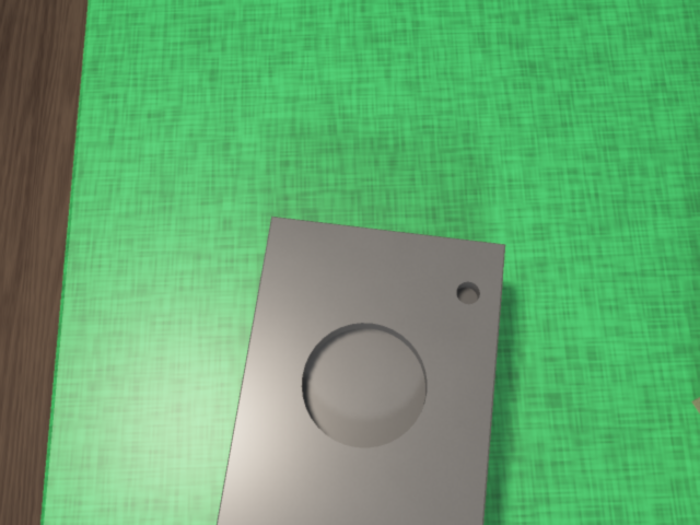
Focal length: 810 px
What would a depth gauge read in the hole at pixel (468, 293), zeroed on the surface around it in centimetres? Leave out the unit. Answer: 0.6
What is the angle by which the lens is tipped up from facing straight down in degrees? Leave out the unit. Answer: 19
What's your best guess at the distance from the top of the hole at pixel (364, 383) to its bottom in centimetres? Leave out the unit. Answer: 0.7
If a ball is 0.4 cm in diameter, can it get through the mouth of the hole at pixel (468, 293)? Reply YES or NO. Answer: YES.
